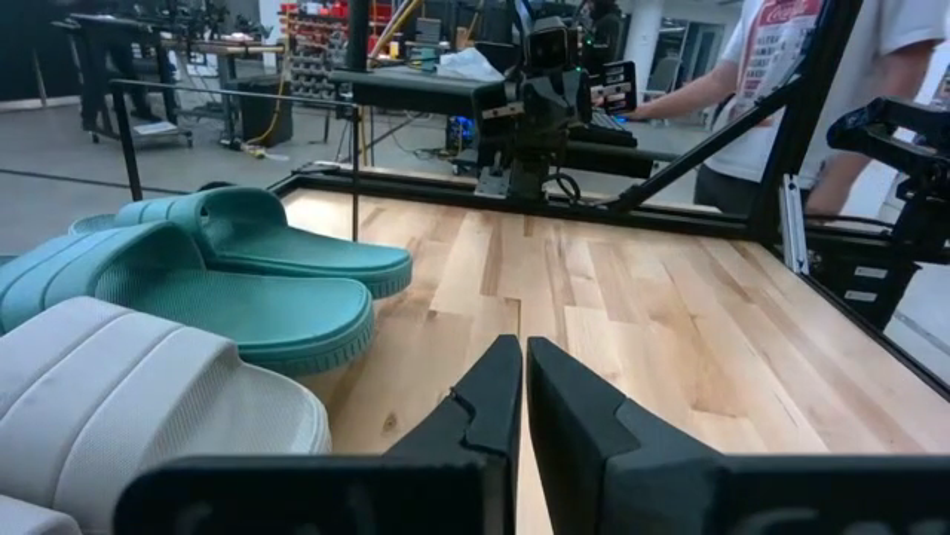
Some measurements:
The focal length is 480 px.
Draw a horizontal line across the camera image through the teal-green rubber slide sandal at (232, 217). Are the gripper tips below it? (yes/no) yes
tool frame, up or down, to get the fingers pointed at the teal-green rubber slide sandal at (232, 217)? down
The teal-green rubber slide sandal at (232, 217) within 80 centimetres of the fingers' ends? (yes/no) yes
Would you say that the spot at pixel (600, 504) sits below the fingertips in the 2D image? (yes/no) yes
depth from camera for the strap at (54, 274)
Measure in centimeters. 26.0 centimetres
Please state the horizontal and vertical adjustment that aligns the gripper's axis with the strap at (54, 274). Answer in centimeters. 24.3 centimetres left / 3.4 centimetres down
